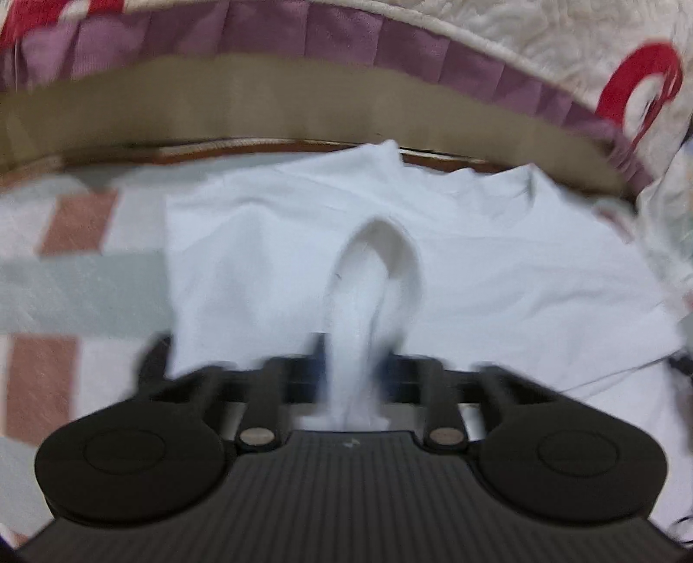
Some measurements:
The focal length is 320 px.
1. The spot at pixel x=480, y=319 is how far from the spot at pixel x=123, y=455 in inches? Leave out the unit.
8.2
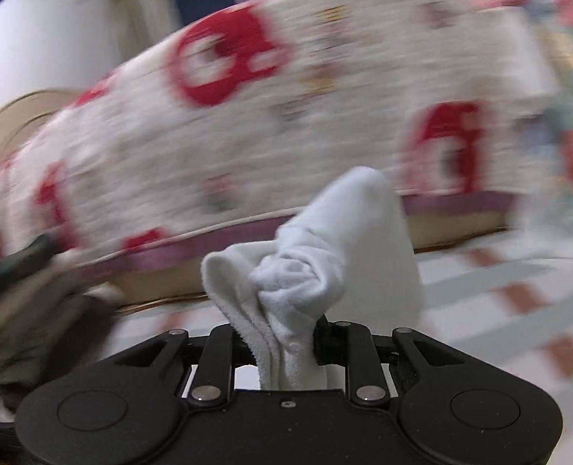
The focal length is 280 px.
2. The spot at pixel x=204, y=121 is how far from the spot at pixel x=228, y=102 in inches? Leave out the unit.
2.3
